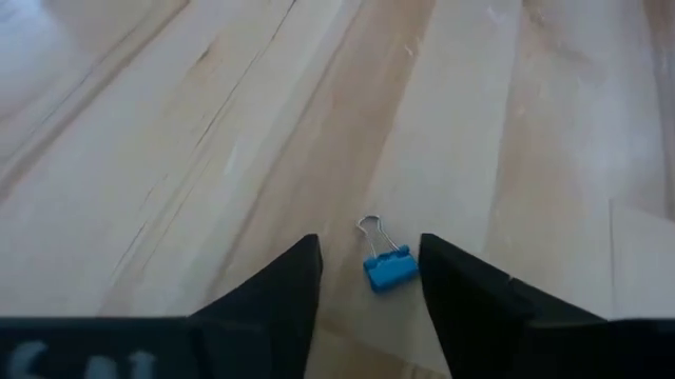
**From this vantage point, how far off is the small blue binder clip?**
Somewhere near 9.4 centimetres.

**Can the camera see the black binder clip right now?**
No

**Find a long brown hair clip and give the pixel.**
This photo doesn't show any long brown hair clip.

